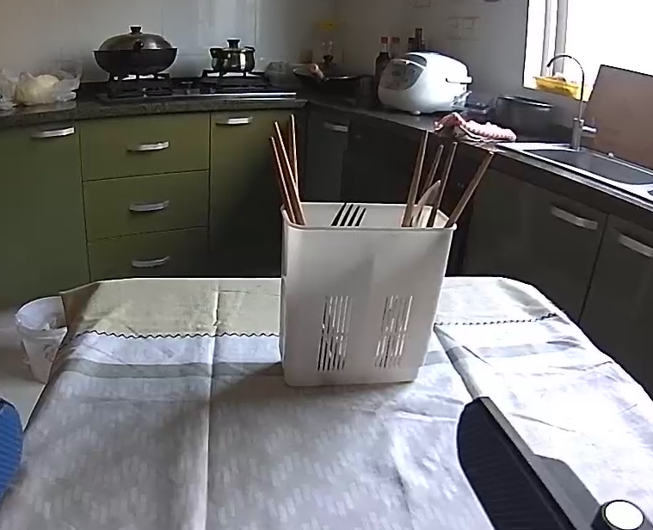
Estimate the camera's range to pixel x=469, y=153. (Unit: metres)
approx. 1.321 metres
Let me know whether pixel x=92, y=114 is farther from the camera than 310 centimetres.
nope
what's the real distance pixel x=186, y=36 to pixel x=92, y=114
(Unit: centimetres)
approx. 77.6 centimetres
